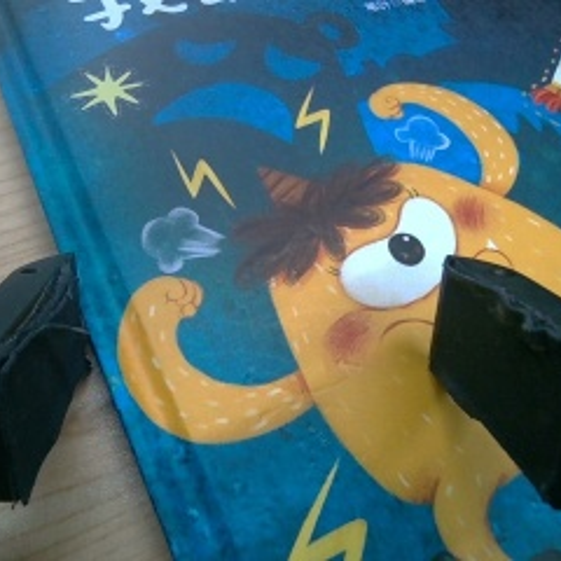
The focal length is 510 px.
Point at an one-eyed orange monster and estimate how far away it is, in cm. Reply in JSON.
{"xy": [361, 230], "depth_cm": 10.7}
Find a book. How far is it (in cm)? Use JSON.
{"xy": [288, 146], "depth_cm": 11.9}
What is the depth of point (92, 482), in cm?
9.8
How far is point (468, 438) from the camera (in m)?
0.090
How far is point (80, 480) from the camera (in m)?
0.098
